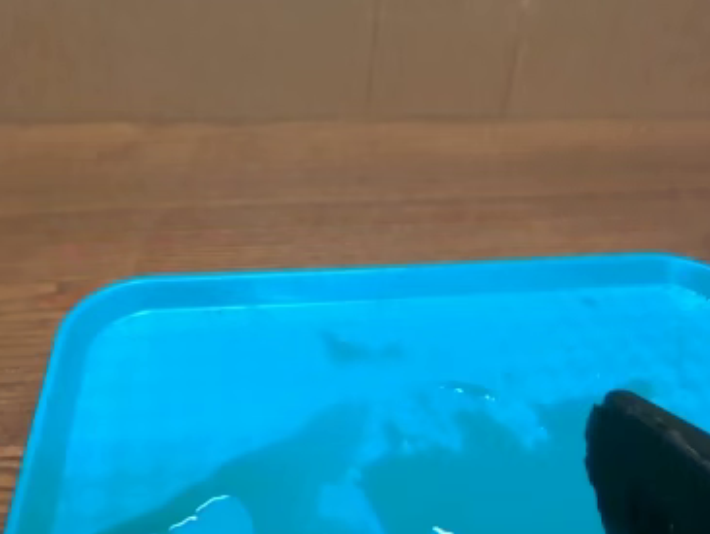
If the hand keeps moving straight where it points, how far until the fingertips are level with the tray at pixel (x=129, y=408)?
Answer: 15.6 centimetres
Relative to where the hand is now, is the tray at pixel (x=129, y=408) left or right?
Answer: left
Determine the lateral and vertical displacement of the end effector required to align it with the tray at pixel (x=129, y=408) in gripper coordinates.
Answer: left 7.5 centimetres, down 15.3 centimetres
